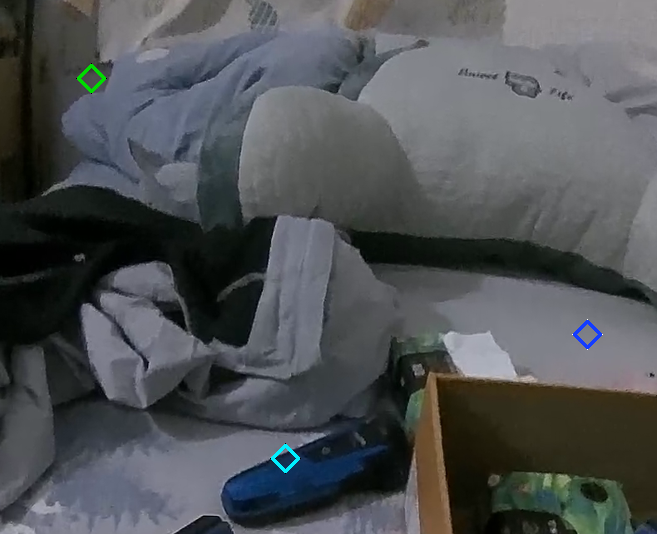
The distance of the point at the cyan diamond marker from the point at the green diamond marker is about 1.301 metres.
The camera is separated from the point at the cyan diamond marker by 0.388 metres.
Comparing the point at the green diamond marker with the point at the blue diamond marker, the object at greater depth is the point at the green diamond marker.
